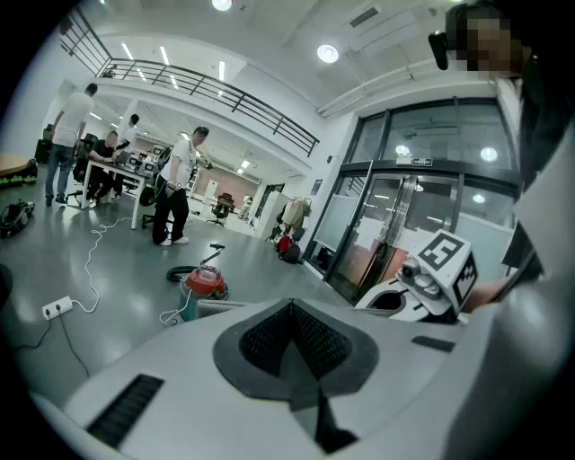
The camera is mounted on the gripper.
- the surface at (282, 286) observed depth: 1.9 m
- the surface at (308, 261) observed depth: 3.4 m
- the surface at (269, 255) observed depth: 3.0 m
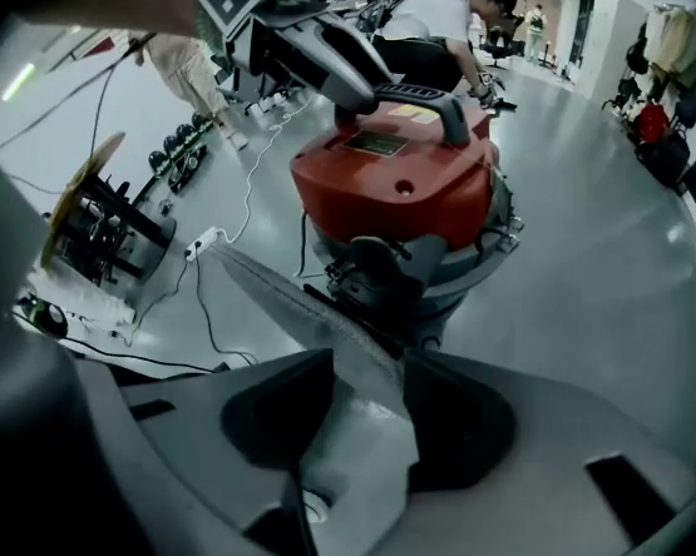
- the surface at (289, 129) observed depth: 1.2 m
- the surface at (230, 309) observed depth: 0.7 m
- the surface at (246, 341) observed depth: 0.6 m
